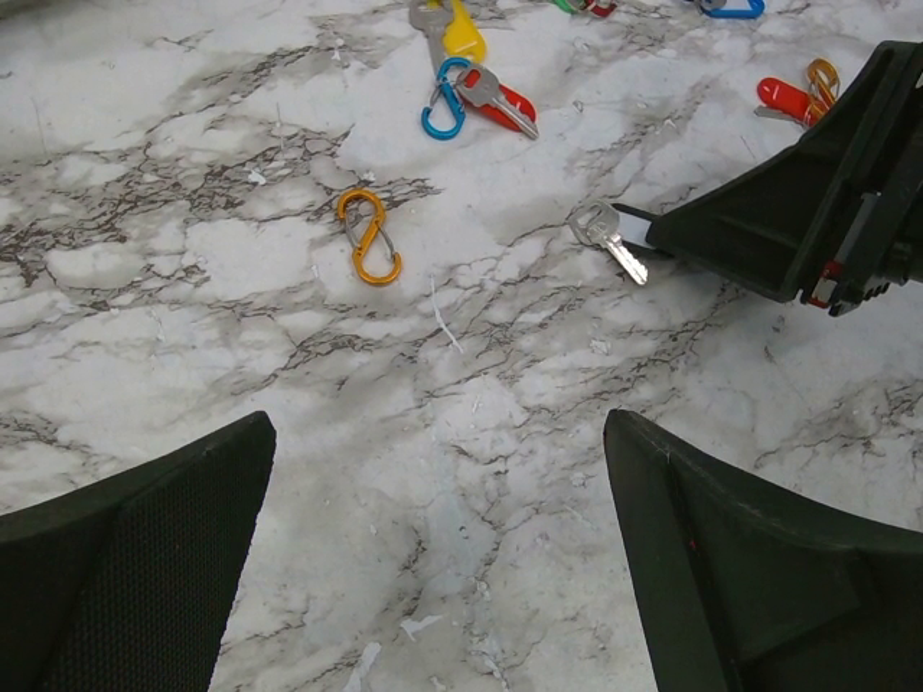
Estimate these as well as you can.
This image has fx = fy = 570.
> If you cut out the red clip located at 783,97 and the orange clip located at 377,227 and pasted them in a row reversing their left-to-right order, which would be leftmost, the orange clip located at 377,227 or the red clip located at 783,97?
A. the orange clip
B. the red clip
B
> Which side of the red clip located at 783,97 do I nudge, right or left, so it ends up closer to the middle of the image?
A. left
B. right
B
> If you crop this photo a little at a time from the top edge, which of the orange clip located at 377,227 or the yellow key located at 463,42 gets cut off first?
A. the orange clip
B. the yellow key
B
